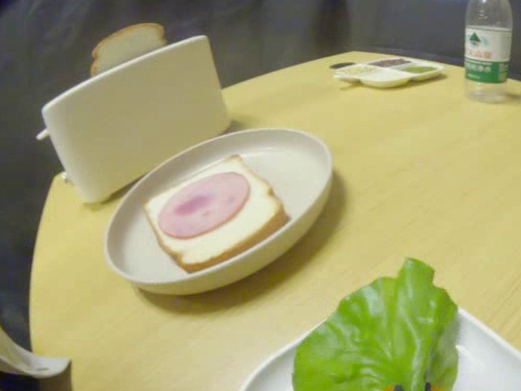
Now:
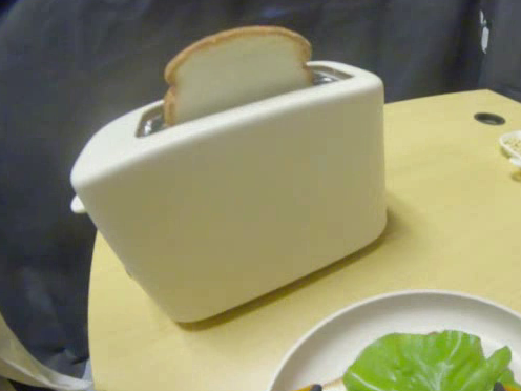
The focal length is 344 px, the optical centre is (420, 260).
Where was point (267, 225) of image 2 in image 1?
[148, 122]
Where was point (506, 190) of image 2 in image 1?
[332, 97]
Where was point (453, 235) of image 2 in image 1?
[280, 124]
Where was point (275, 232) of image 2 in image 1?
[153, 127]
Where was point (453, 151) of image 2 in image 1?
[301, 87]
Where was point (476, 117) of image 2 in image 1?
[332, 66]
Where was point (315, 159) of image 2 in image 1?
[171, 80]
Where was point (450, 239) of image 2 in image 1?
[277, 126]
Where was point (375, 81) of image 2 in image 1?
[200, 36]
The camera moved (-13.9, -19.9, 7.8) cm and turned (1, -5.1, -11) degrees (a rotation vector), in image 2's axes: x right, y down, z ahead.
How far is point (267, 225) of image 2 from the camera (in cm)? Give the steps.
Match in image 1: (148, 122)
Lens distortion: too large to triangulate
Estimated depth ≈ 21.4 cm
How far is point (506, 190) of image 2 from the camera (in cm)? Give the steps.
Match in image 1: (332, 97)
Lens distortion: too large to triangulate
Estimated depth ≈ 39.2 cm
